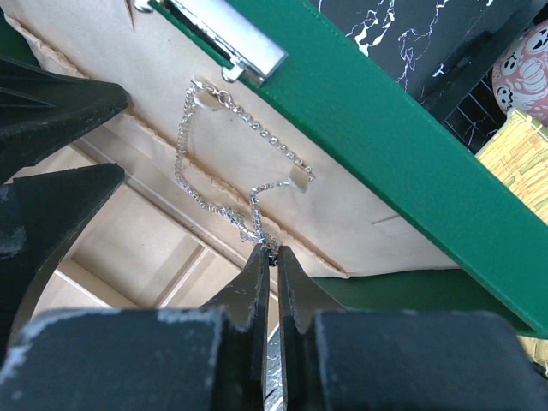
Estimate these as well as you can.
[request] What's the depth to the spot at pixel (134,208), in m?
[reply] Roughly 0.270 meters.
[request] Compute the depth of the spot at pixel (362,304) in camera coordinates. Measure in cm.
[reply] 16.9 centimeters.
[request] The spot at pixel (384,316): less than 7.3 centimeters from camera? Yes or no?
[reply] Yes.
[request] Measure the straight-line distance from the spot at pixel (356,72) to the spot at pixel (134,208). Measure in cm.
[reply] Somewhere around 23.7 centimeters.
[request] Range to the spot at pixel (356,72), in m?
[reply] It's about 0.076 meters away.
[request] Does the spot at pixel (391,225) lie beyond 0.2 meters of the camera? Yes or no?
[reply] No.
